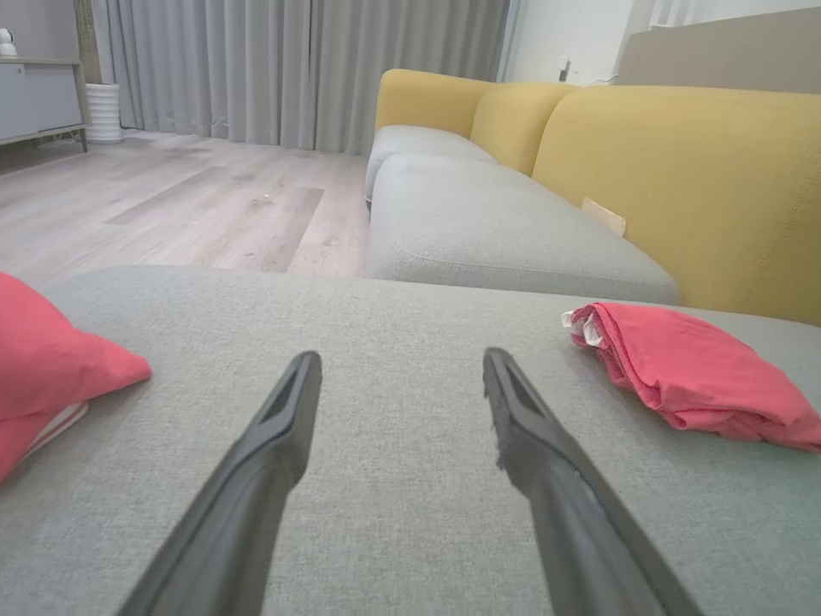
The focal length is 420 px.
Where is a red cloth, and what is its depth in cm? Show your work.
Location: (676, 360)
Opposite edges: (584, 307), (816, 453)
Apparent size = √((816 − 584)² + (453 − 307)²) = 274 px
True size ≈ 19.6 cm
Distance = focal length × true size ÷ apparent size = 420 × 19.6 ÷ 274 = 30.0 cm
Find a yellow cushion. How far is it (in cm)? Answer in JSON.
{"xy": [774, 189], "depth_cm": 64.4}
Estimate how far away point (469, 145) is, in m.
2.083
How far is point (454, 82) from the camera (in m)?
2.645
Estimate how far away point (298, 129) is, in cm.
352.7
